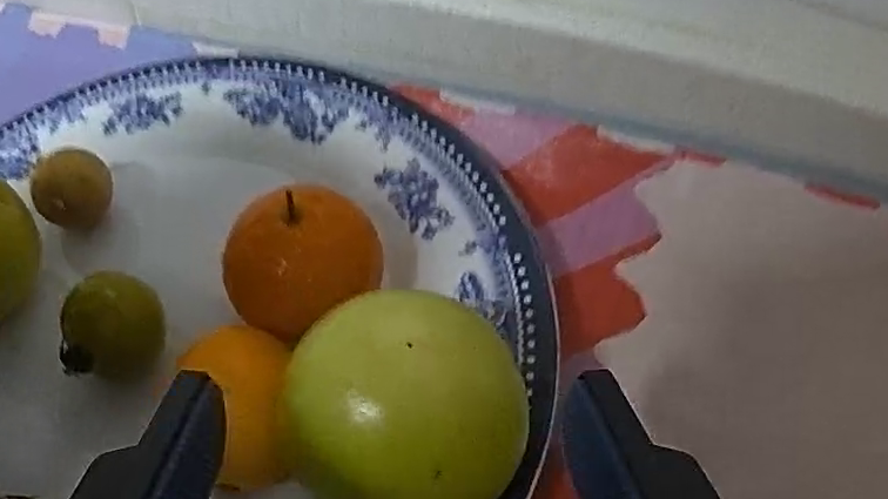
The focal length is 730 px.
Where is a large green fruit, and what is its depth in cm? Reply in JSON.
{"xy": [408, 412], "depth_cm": 12.0}
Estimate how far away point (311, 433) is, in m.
0.127
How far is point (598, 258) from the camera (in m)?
0.197
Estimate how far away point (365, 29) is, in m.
0.235
